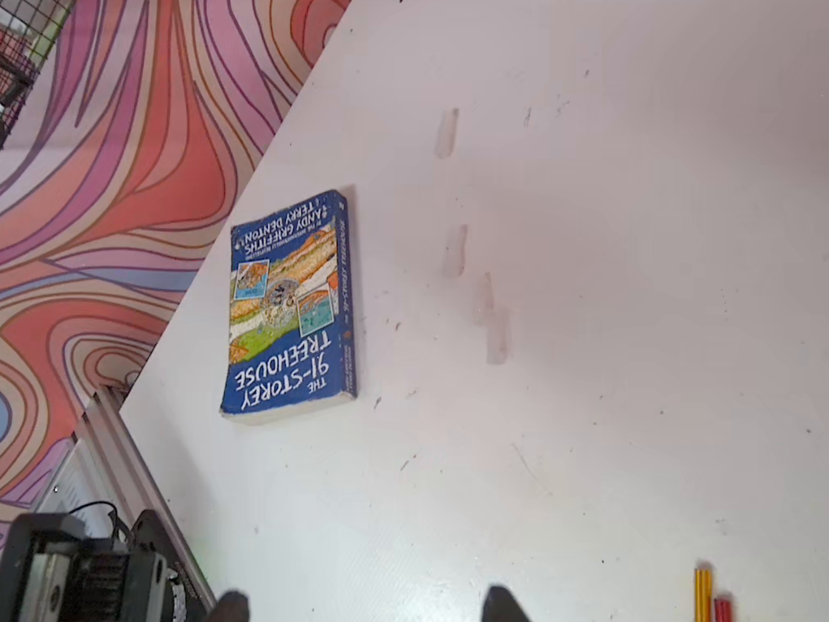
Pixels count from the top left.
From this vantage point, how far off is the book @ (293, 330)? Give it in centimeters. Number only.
51.5
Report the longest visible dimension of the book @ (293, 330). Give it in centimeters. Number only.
20.0
